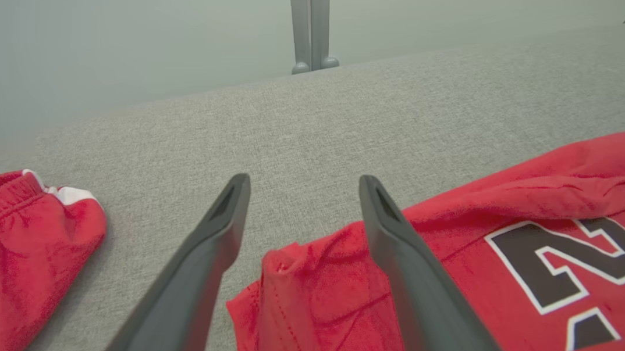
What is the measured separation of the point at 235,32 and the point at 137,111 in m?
0.317

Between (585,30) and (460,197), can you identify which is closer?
(460,197)

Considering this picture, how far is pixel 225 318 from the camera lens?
136 millimetres

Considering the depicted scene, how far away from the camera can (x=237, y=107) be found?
0.269m

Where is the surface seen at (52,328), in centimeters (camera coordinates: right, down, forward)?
(-13.3, 7.9, 13.3)

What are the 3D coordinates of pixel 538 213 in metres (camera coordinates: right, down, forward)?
(0.124, 0.021, 0.161)

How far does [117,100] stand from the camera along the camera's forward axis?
21.25 inches

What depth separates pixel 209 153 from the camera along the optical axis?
21.8cm

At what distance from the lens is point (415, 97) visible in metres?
0.261

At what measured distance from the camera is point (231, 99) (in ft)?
0.932

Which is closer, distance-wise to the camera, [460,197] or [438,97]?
[460,197]

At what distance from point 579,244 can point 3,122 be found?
0.841m

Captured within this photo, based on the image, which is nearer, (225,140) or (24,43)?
(225,140)

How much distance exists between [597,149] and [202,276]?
0.242 metres

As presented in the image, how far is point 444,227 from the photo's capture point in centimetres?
16.5

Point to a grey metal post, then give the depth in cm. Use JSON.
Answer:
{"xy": [310, 21], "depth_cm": 55.6}

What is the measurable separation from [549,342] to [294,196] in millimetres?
143

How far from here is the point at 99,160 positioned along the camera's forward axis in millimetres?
222
